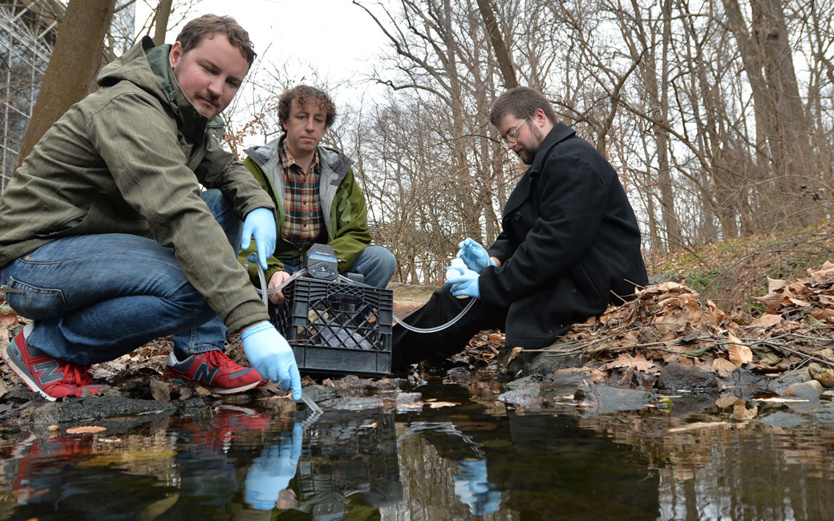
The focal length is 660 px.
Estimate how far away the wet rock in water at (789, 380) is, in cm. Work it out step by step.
Endpoints: (769, 390), (808, 371)
Real span ≈ 18.7 cm
Span in pixels = √((808 − 769)² + (390 − 371)²) = 43 px
Distance = focal length × real span ÷ span in pixels = 660 × 18.7 ÷ 43 = 287.0 cm
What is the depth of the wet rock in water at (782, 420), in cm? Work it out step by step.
Endpoints: (762, 418), (804, 421)
Real span ≈ 13.4 cm
Span in pixels = √((804 − 762)² + (421 − 418)²) = 42 px
Distance = focal length × real span ÷ span in pixels = 660 × 13.4 ÷ 42 = 210.6 cm
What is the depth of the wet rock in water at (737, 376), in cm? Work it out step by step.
Endpoints: (721, 379), (758, 379)
Real span ≈ 17.2 cm
Span in pixels = 758 − 721 = 37 px
Distance = focal length × real span ÷ span in pixels = 660 × 17.2 ÷ 37 = 306.8 cm
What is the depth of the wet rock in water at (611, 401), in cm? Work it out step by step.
Endpoints: (580, 401), (649, 401)
Real span ≈ 27.9 cm
Span in pixels = 649 − 580 = 69 px
Distance = focal length × real span ÷ span in pixels = 660 × 27.9 ÷ 69 = 266.9 cm
